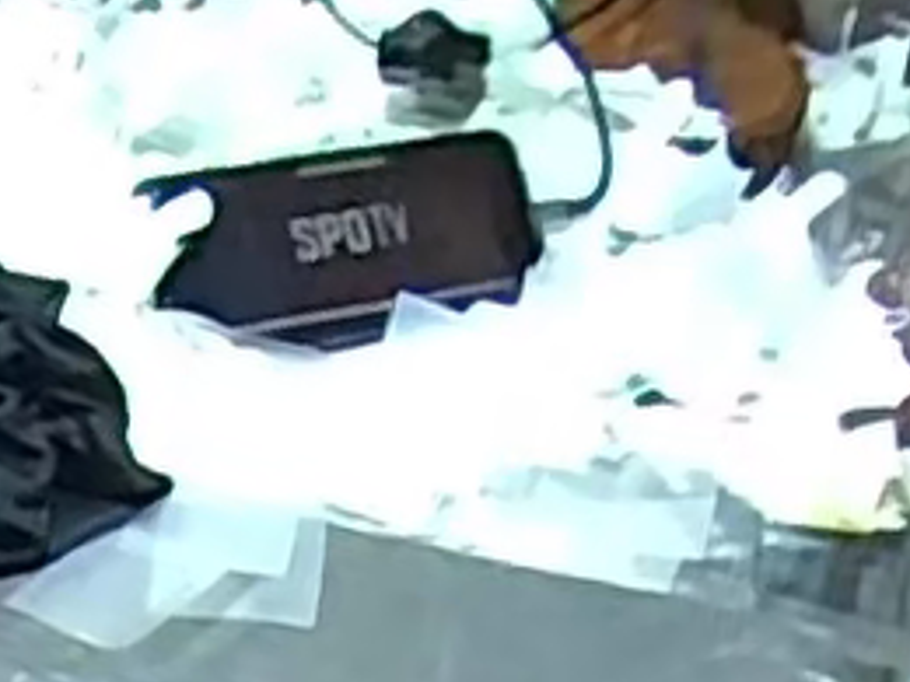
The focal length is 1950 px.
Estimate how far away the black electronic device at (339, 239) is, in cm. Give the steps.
Opposite edges: (155, 292), (541, 231)
Real span ≈ 15.0 cm
Apparent span = √((541 - 155)² + (292 - 231)²) = 391 px
Distance from the camera = focal length × real span / apparent span = 1950 × 15.0 / 391 = 74.8 cm
